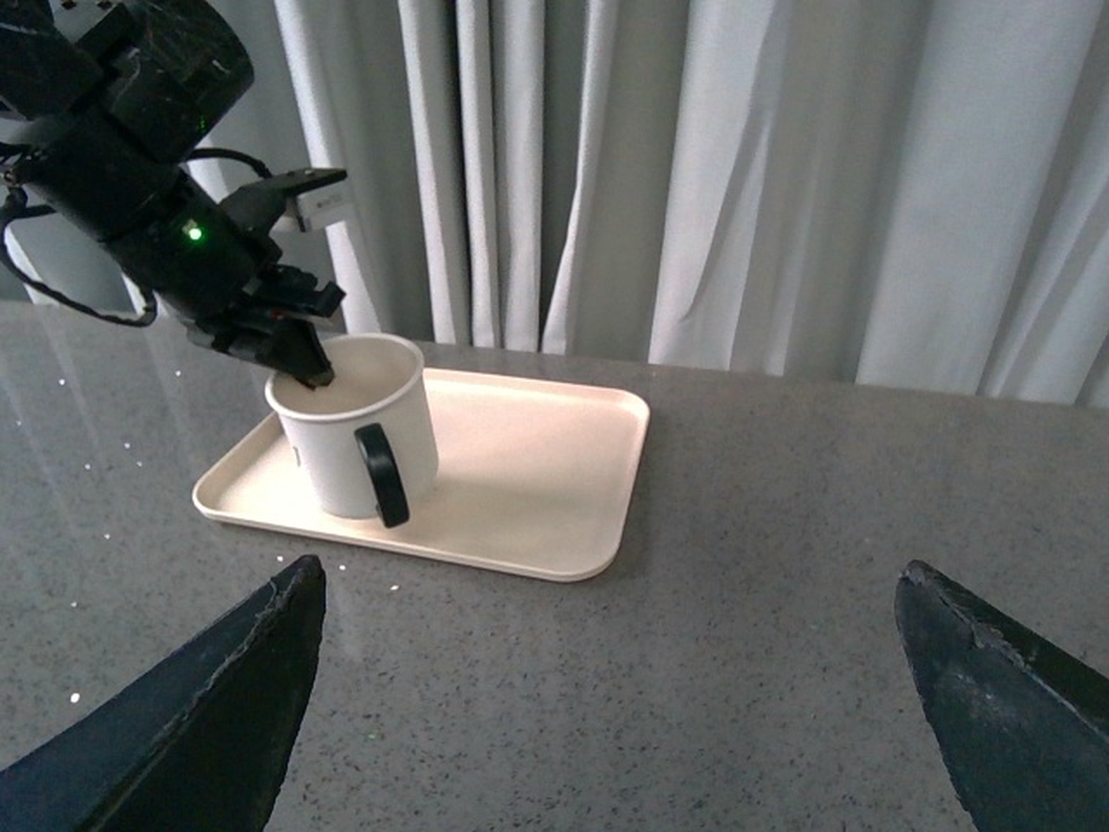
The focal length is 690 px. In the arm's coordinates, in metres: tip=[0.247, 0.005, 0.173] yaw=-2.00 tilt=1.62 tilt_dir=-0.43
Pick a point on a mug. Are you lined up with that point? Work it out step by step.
Mug: pixel (359, 434)
Spot straight below the gripper: below the picture
Gap right in the picture ≈ -0.126 m
Gap up in the picture ≈ 0.277 m
Picture right, in the arm's axes = (cos(yaw), sin(yaw)) = (cos(-2.00), sin(-2.00)) = (-0.416, -0.909)
Picture up, in the arm's axes = (-sin(yaw), cos(yaw)) = (0.909, -0.416)
Move = gap right × picture right + gap up × picture up = -0.126 × (-0.416, -0.909) + 0.277 × (0.909, -0.416) = (0.304, -0.001) m
New position = tip + move = (0.247, 0.005) + (0.304, -0.001) = (0.551, 0.004) m
Length of the move = √(0.304² + (-0.001)²) = 0.304 m
Lined up (within 0.02 m)? 0.304 ≥ 0.02, so no
